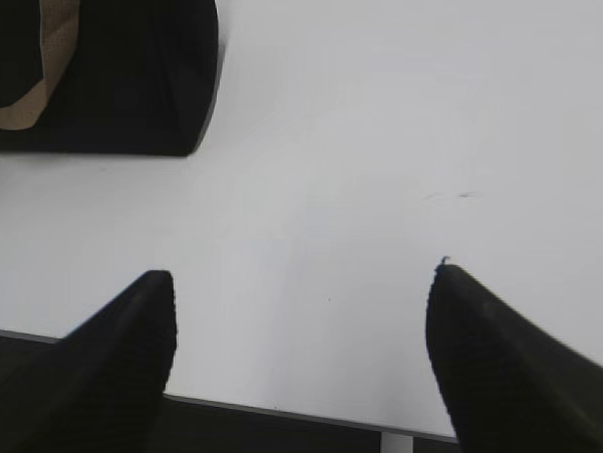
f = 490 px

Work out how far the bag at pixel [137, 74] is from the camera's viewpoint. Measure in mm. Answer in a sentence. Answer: Looking through the camera, the bag at pixel [137, 74] is about 357 mm away.
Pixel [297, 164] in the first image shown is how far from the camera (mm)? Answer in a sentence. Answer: The depth of pixel [297, 164] in the first image shown is 400 mm.
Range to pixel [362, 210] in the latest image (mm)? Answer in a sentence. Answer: The z-distance from the camera to pixel [362, 210] in the latest image is 378 mm.
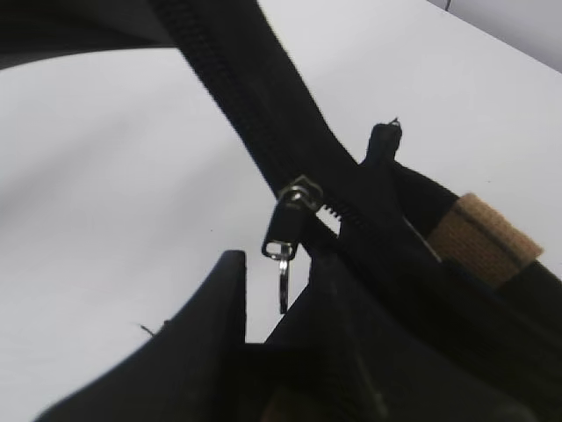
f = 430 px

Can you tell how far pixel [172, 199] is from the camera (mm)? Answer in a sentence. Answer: From where the picture was taken, pixel [172, 199] is about 344 mm away.
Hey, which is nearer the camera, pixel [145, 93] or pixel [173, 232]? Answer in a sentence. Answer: Between pixel [145, 93] and pixel [173, 232], the one more in the foreground is pixel [173, 232].
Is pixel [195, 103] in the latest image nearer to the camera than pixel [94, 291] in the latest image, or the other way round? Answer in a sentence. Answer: When pixel [94, 291] in the latest image and pixel [195, 103] in the latest image are compared by distance to the camera, the closer is pixel [94, 291] in the latest image.
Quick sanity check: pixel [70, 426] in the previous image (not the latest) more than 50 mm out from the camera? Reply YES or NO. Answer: YES
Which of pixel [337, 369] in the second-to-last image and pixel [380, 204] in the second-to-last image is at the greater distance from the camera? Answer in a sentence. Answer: Measured from the camera, the farther of pixel [337, 369] in the second-to-last image and pixel [380, 204] in the second-to-last image is pixel [380, 204] in the second-to-last image.
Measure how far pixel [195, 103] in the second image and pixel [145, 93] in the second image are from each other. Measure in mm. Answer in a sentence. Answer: The distance of pixel [195, 103] in the second image from pixel [145, 93] in the second image is about 50 mm.
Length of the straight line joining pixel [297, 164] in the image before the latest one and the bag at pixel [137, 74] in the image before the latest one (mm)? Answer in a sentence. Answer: The bag at pixel [137, 74] in the image before the latest one lies at a distance from pixel [297, 164] in the image before the latest one of about 137 mm.
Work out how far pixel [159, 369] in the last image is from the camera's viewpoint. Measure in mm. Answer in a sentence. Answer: By my estimate, pixel [159, 369] in the last image is 67 mm from the camera.
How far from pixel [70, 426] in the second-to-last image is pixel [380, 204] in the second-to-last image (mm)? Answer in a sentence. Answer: Pixel [70, 426] in the second-to-last image lies at a distance from pixel [380, 204] in the second-to-last image of about 327 mm.
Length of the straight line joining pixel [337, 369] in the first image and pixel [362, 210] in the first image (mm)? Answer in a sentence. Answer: Measured in 3D, the distance from pixel [337, 369] in the first image to pixel [362, 210] in the first image is 122 mm.
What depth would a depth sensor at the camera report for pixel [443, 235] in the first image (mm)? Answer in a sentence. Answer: Pixel [443, 235] in the first image sits 367 mm from the camera.
